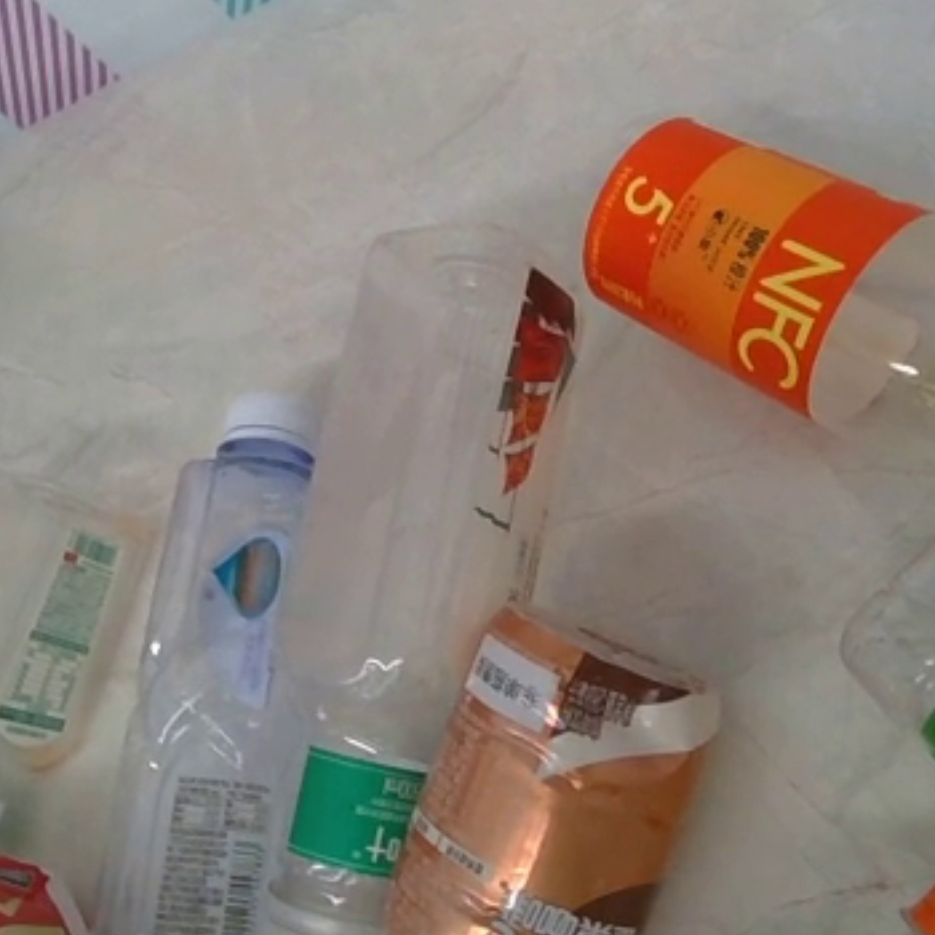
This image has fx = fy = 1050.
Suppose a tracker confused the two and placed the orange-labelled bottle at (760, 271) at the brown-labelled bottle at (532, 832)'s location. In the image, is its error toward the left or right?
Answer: left
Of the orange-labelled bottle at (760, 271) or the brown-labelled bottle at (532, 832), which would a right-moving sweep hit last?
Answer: the orange-labelled bottle
